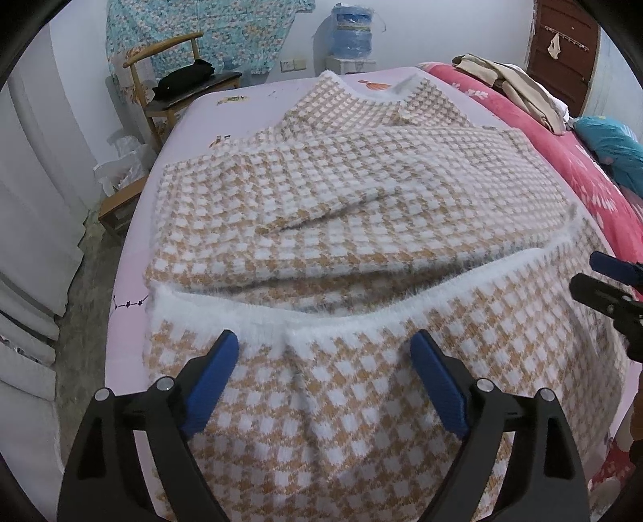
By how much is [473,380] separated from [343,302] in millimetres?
77

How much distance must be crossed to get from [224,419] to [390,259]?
4.51 inches

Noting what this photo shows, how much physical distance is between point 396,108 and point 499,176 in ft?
0.503

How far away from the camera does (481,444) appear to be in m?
0.043

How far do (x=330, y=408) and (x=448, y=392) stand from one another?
0.050m

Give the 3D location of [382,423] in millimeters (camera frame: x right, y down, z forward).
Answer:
(27, 67, 90)

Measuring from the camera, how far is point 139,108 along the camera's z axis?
2.995 feet

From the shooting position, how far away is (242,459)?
8.5cm

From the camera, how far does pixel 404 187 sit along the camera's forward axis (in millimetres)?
154

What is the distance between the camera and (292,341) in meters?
0.112

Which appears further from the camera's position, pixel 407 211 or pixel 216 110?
pixel 216 110

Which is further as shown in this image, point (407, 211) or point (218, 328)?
point (407, 211)

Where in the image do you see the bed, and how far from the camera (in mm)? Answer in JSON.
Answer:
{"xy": [129, 289], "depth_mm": 153}

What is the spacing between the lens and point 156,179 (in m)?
0.235

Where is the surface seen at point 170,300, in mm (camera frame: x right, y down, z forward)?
(-77, 16, 108)

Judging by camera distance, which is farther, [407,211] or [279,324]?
[407,211]

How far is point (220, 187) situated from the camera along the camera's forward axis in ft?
0.522

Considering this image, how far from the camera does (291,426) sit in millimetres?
95

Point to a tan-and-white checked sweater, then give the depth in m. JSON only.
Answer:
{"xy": [362, 225], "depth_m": 0.142}
